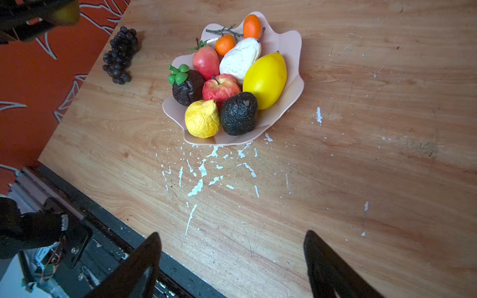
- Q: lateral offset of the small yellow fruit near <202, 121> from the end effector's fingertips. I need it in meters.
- Approximately 0.041 meters left.
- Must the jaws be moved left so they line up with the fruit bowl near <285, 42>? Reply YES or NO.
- NO
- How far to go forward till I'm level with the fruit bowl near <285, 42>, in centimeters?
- I'd say 26.2 centimeters.
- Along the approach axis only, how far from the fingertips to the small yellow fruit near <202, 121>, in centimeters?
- 17.1 centimeters forward.
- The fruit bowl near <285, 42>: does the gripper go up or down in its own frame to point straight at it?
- It's up.
